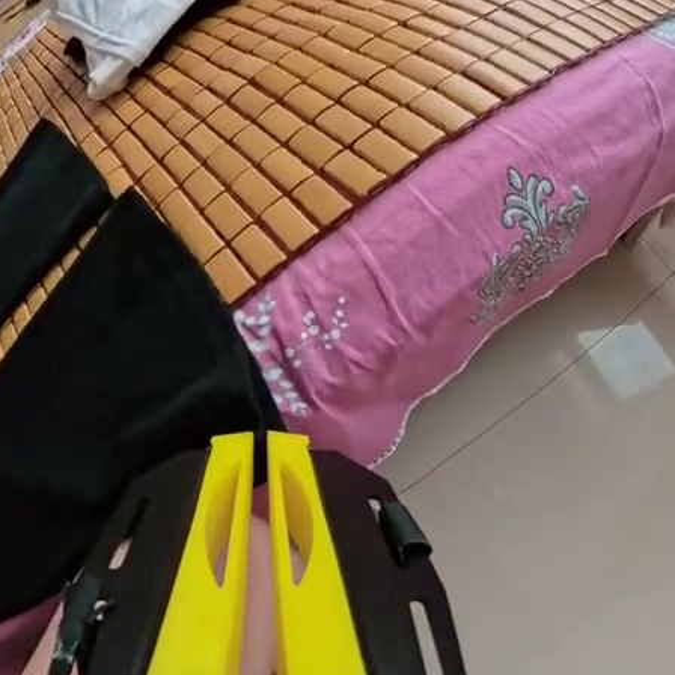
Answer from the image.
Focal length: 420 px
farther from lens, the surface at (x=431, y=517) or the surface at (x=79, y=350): surface at (x=431, y=517)
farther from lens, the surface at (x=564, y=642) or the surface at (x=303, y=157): surface at (x=564, y=642)
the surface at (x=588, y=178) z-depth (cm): 26
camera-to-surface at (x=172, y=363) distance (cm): 25
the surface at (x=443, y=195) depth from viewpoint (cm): 25
